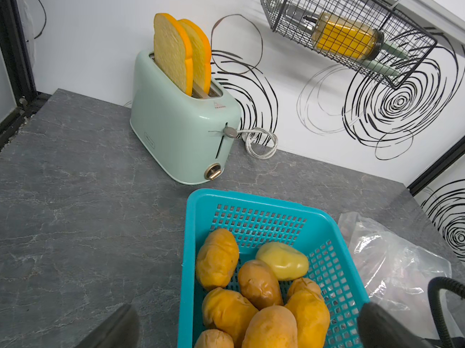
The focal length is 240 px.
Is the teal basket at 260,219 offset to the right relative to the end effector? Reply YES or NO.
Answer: YES.
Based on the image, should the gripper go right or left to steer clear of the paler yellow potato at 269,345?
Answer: left
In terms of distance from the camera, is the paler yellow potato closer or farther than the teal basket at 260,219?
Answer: closer
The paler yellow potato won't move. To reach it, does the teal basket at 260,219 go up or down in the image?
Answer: down
